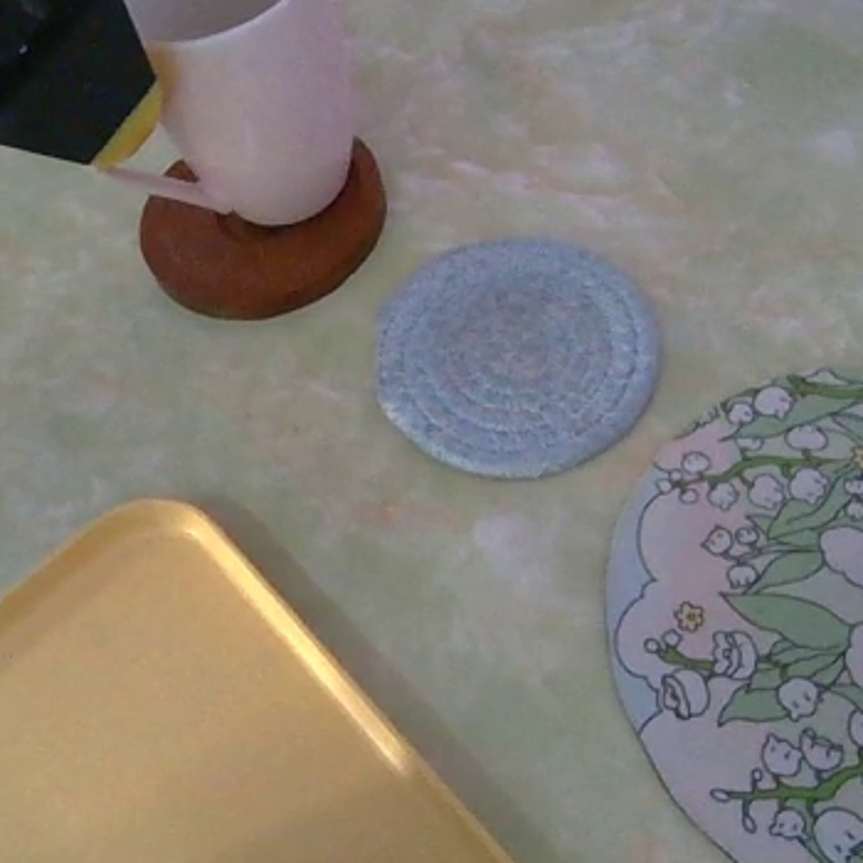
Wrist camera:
1. The round grey-blue coaster near x=521, y=343 or the brown coaster near x=235, y=269: which is closer to the fingertips of the gripper?
the round grey-blue coaster
2. Going from the brown coaster near x=235, y=269 to the yellow tray near x=146, y=743, what are the camera-frame left/right, up/down and forward/back distances? (in inches)
0.5 inches left, then 6.5 inches down, then 3.6 inches back
